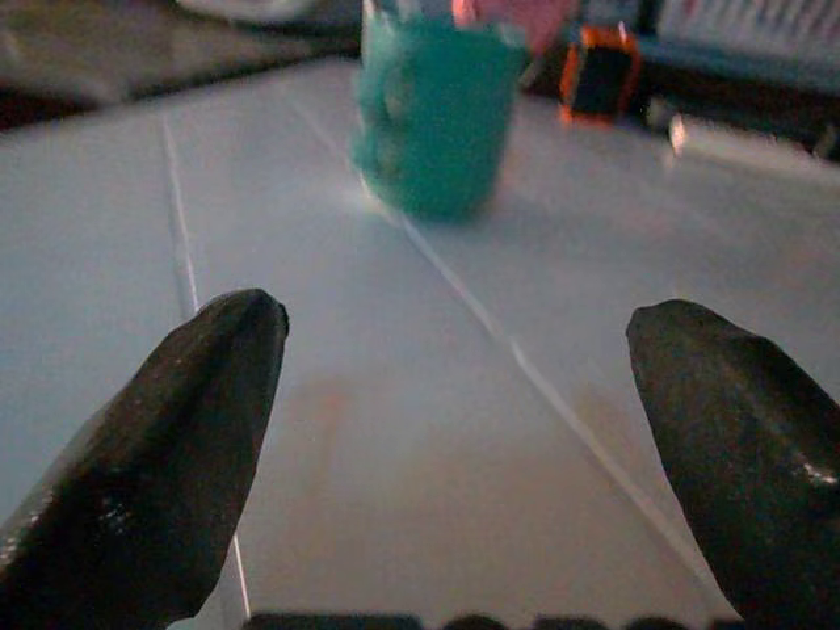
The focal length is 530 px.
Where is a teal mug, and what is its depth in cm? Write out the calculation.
Position in the image: (436, 88)
Opposite edges: (359, 106), (507, 128)
Size in the image = √((507 - 359)² + (128 - 106)²) = 150 px
Real size ≈ 7.2 cm
Depth = focal length × real size / size in the image = 530 × 7.2 / 150 = 25.4 cm
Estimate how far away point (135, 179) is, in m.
0.279
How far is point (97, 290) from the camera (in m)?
0.188
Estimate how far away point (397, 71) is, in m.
0.235
